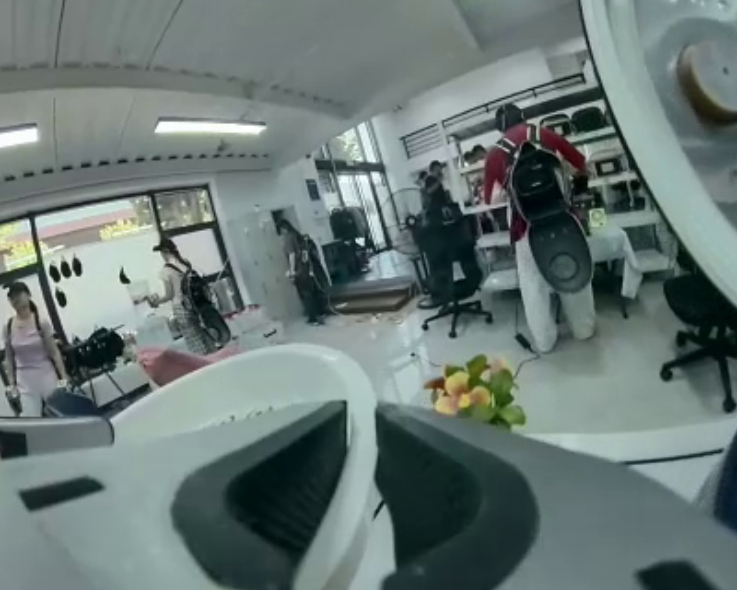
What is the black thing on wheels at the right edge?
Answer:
It is an office chair.
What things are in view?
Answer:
There are gripper jaws, a white dish, flowers with green leaves, several people, office chairs, shelves, a fan and windows.
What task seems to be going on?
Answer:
Gripping a white dish's rim
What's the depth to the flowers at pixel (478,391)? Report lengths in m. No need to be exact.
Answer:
0.3 m
